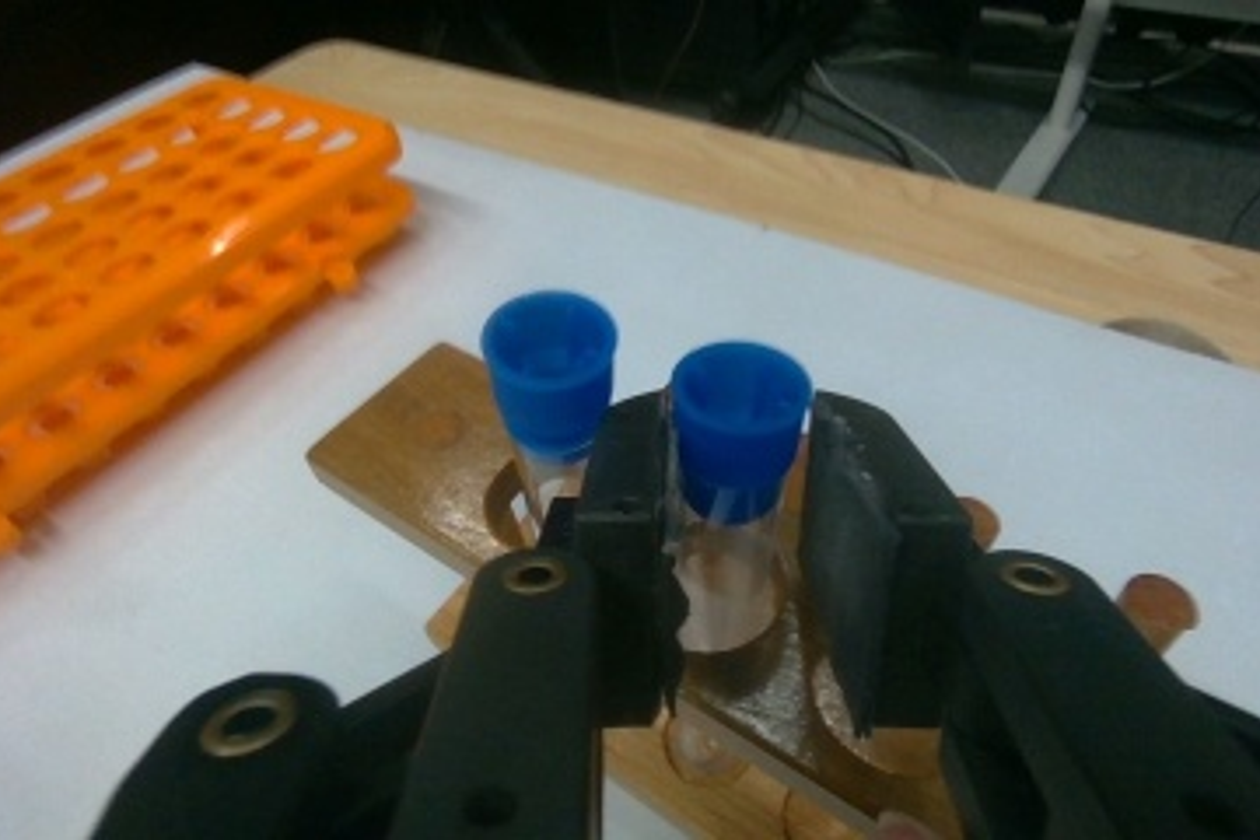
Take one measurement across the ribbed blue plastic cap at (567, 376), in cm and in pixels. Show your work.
Real size ≈ 1.4 cm
Edge pixels: (491, 376), (610, 376)
Size in the image = 610 - 491 = 119 px
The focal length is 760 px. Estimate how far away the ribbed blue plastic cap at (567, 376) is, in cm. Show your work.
Depth = focal length * real size / size in the image = 760 * 1.4 / 119 = 8.9 cm
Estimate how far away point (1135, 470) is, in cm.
21.9
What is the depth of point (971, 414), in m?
0.238
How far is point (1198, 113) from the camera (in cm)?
150.9
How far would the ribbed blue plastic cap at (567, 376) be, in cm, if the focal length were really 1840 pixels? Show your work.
Depth = focal length * real size / size in the image = 1840 * 1.4 / 119 = 21.6 cm
